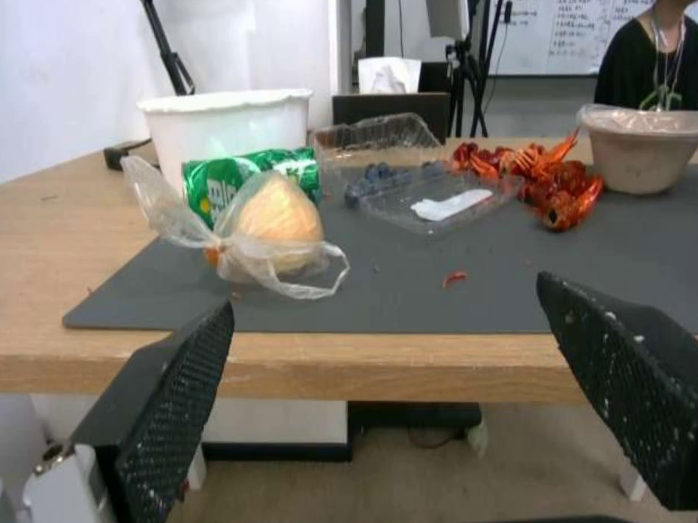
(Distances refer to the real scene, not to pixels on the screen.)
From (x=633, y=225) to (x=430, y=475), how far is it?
34.94 inches

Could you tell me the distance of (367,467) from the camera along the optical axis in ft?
3.69

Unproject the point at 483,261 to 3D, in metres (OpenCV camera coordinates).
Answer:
(0.119, 0.000, 0.322)

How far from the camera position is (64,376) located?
9.49 inches

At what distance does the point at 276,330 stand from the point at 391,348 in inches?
3.10

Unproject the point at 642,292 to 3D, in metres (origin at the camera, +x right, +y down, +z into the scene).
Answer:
(0.225, 0.018, 0.275)

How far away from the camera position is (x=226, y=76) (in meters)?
0.83

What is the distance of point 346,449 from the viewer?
1.14 meters

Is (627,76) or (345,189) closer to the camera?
(345,189)

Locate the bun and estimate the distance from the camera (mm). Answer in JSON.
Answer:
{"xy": [276, 217], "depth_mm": 295}

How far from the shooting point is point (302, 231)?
301 mm

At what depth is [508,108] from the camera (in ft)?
8.49

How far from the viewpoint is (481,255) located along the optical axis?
1.094 ft

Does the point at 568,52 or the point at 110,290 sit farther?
the point at 568,52

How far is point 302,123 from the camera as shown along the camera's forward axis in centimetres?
48.9

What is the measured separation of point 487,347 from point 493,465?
41.41 inches

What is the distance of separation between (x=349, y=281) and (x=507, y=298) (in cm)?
12.3

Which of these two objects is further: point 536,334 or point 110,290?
point 110,290
